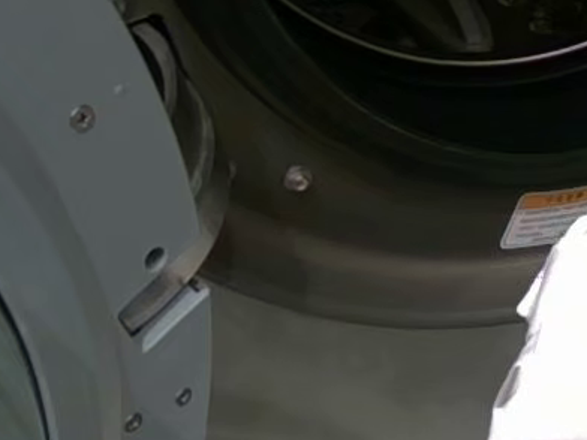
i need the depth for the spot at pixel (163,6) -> 405 mm
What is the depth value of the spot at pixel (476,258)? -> 555 mm
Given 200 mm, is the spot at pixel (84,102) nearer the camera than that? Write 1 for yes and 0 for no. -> 0
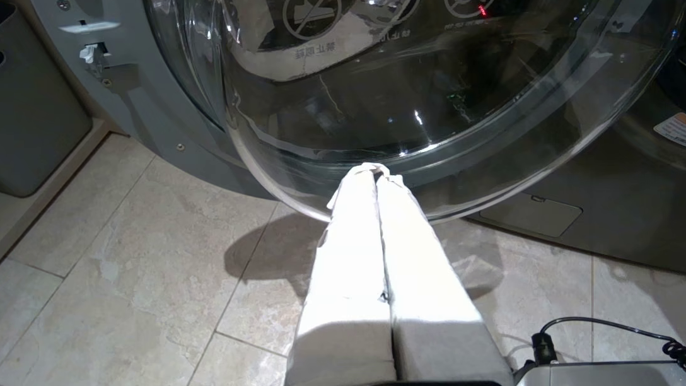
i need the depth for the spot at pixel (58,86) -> 931 mm
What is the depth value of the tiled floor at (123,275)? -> 867 mm
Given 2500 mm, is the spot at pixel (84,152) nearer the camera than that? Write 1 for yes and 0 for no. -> 1
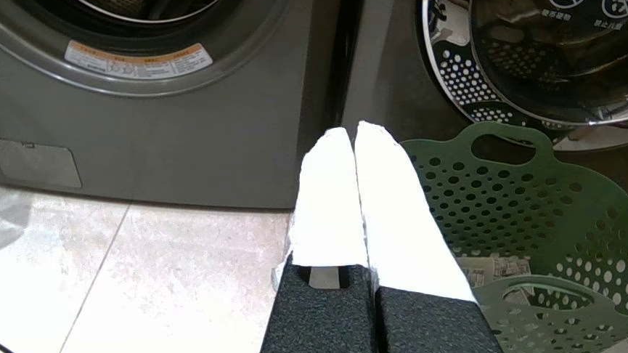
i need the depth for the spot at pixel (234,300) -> 881 mm
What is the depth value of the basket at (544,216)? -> 845 mm
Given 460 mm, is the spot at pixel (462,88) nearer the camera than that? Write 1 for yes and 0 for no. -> 0
